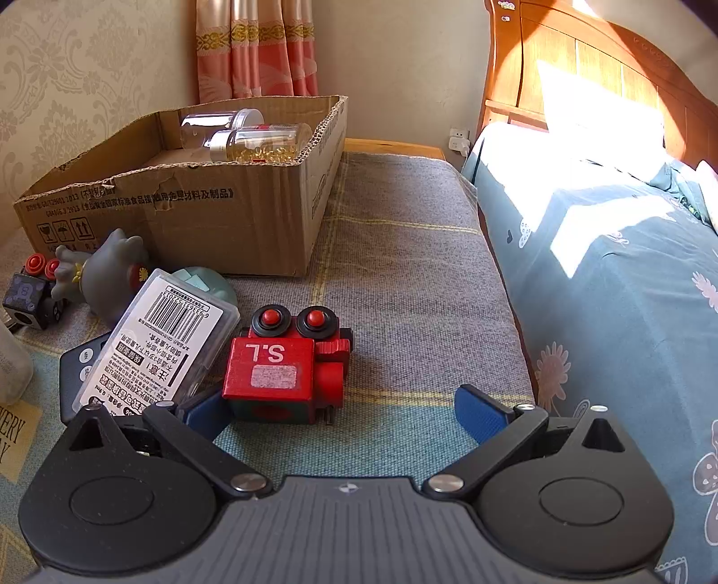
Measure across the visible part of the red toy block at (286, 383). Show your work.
Real span ~ 4.7 cm
Opposite edges: (285, 422), (290, 314)
Span in pixels = sqrt((290 - 285)**2 + (422 - 314)**2) = 108 px
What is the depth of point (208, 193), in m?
0.158
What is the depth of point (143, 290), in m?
0.146
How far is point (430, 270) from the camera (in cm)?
21.6
